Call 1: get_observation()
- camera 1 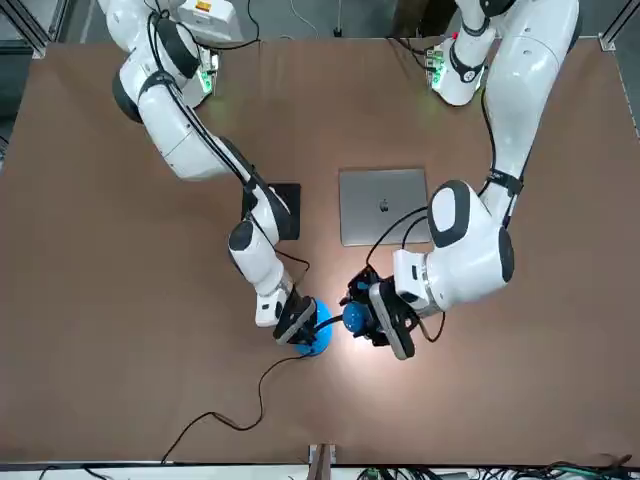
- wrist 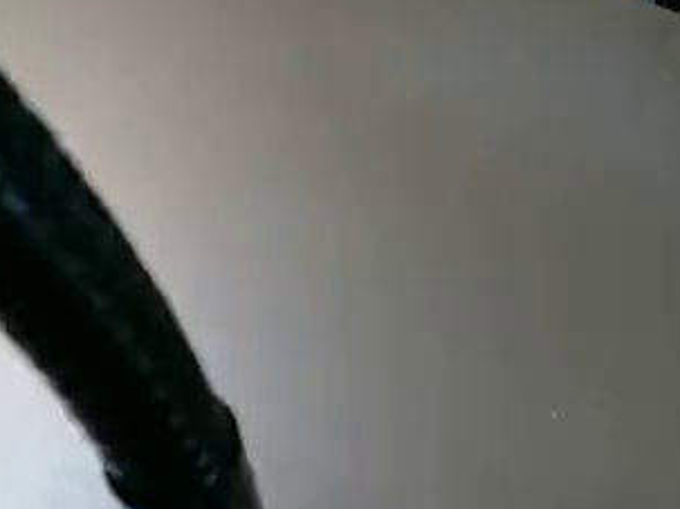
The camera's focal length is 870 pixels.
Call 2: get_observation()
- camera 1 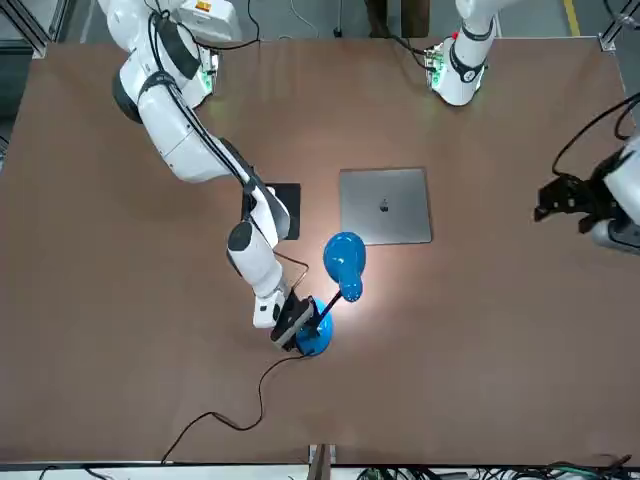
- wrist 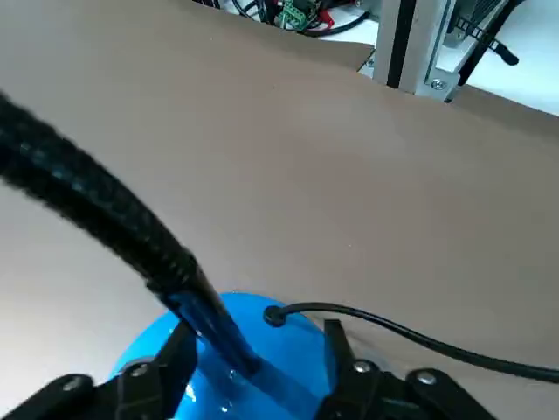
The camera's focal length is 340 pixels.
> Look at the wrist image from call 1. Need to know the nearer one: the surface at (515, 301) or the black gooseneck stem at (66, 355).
Looks like the black gooseneck stem at (66, 355).
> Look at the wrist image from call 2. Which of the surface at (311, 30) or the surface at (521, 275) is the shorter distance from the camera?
That would be the surface at (521, 275).
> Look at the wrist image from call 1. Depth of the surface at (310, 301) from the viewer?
It's 23.8 centimeters away.
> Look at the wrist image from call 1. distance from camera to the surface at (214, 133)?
It's 27.9 centimeters away.
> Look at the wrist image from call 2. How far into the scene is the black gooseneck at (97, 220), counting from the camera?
I'd estimate 4.6 centimeters.
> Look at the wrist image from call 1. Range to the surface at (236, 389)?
Roughly 22.5 centimeters from the viewpoint.
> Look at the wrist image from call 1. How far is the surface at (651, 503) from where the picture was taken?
19.5 centimeters or so.
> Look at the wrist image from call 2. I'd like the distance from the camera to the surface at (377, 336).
About 18.5 centimeters from the camera.
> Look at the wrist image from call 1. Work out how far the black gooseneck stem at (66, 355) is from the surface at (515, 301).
The distance is about 18.1 centimeters.
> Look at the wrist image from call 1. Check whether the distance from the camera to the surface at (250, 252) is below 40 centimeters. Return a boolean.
True
